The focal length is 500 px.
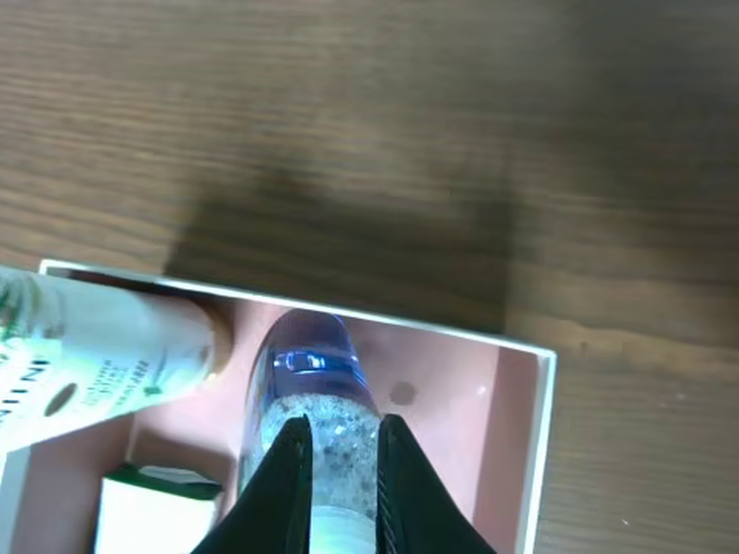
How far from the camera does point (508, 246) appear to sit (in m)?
0.262

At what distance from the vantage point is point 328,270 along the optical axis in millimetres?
268

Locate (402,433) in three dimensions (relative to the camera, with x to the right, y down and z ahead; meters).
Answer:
(0.006, 0.027, 0.086)

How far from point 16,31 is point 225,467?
291mm

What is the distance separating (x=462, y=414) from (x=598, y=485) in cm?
7.3

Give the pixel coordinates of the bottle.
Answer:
(317, 377)

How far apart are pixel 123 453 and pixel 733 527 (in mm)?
305

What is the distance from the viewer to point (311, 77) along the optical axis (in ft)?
0.910

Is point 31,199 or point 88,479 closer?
point 88,479

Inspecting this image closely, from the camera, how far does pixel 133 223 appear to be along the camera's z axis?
279 millimetres

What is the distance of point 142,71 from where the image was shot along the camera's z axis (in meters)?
0.286

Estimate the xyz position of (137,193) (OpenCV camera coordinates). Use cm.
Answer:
(-13.3, -4.8, 28.0)

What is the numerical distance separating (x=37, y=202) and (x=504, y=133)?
0.270m

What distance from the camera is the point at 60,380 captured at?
0.444ft

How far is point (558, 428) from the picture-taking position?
253 mm

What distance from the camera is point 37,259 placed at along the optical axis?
282 mm

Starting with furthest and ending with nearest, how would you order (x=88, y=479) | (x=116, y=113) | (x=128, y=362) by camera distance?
(x=116, y=113) → (x=88, y=479) → (x=128, y=362)

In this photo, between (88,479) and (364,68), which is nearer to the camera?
(88,479)
